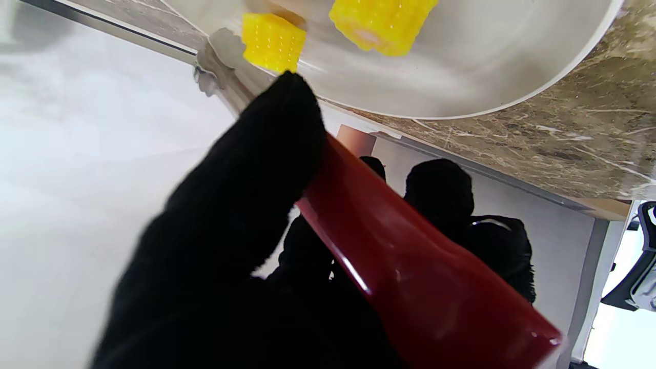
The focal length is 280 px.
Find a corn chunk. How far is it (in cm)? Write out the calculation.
Position in the image: (272, 37)
Endpoints: (242, 33), (301, 50)
Size in the image = √((301 − 242)² + (50 − 33)²) = 61 px
True size ≈ 4.6 cm
Depth = focal length × true size ÷ size in the image = 280 × 4.6 ÷ 61 = 21.1 cm
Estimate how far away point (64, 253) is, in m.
0.45
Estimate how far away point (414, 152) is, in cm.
52.6
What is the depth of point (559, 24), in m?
0.12
